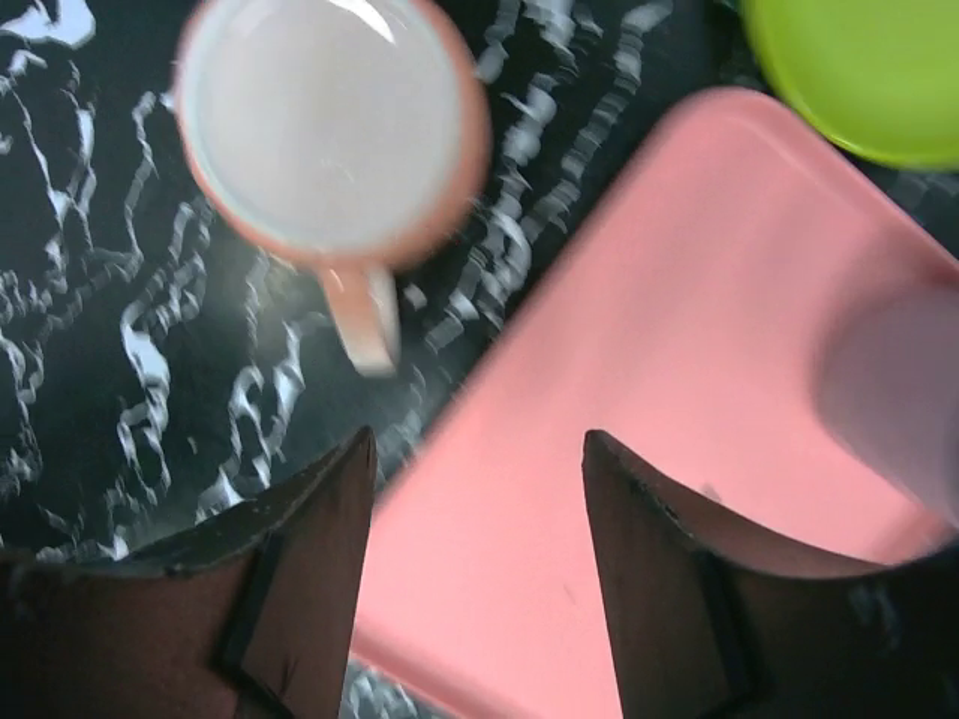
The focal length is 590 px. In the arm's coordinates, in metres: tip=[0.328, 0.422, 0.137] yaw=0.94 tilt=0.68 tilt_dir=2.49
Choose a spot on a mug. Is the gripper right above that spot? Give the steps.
Mug: at (905, 393)
Where the gripper would land: (478, 362)
Error right in the picture: about 0.151 m
Error up in the picture: about -0.002 m
Picture right, in the arm's axes = (cos(yaw), sin(yaw)) = (cos(0.94), sin(0.94)) = (0.590, 0.808)
Picture up, in the arm's axes = (-sin(yaw), cos(yaw)) = (-0.808, 0.590)
Move = error right * picture right + error up * picture up = 0.151 * (0.590, 0.808) + (-0.002) * (-0.808, 0.590) = (0.091, 0.121) m
Target = tip + move = (0.328, 0.422) + (0.091, 0.121) = (0.419, 0.543) m
Distance to move = sqrt(0.091^2 + 0.121^2) = 0.151 m
Lined up (within 0.02 m)? 0.151 >= 0.02, so no
